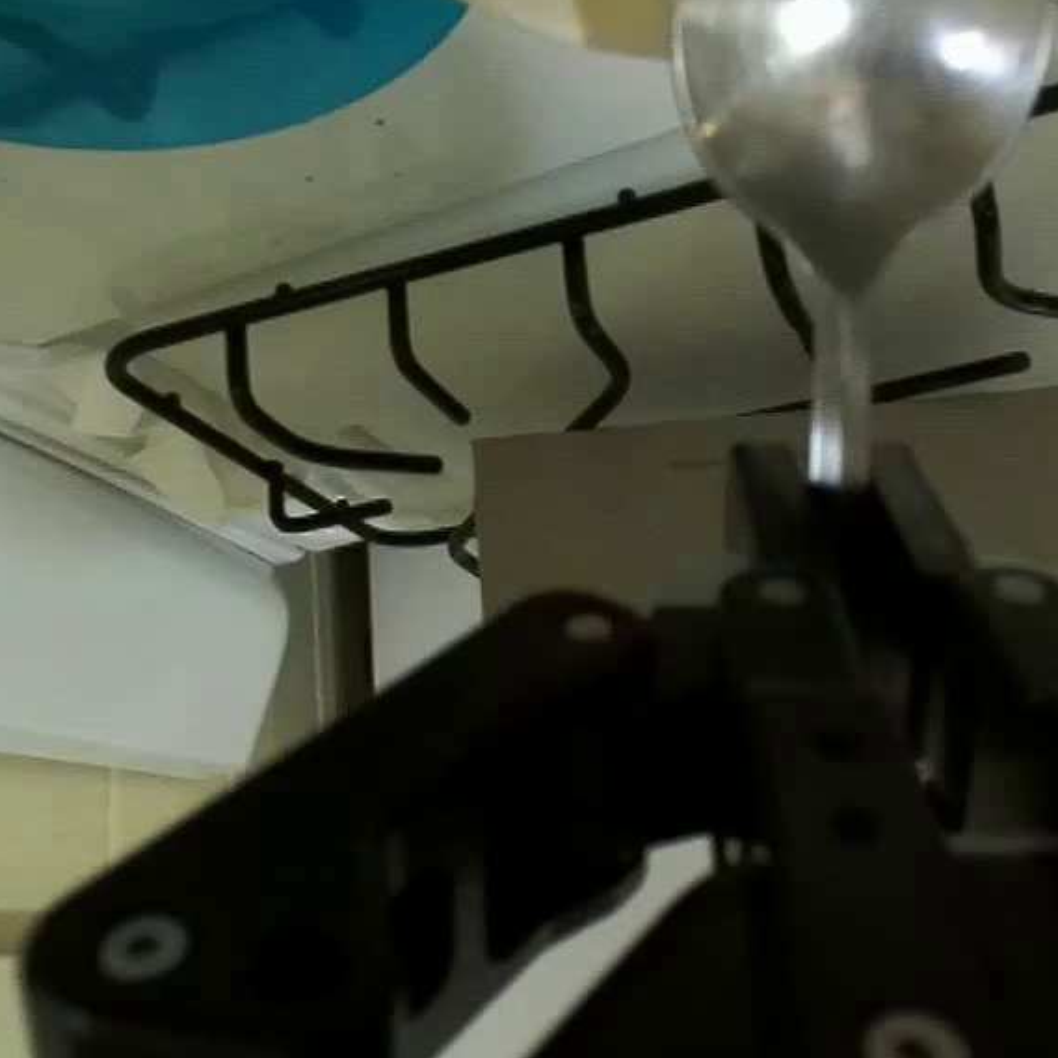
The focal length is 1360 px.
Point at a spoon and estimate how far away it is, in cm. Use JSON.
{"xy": [867, 38], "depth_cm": 15.6}
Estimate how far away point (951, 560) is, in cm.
13.6
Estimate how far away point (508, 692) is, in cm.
11.0
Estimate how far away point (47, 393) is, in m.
0.489
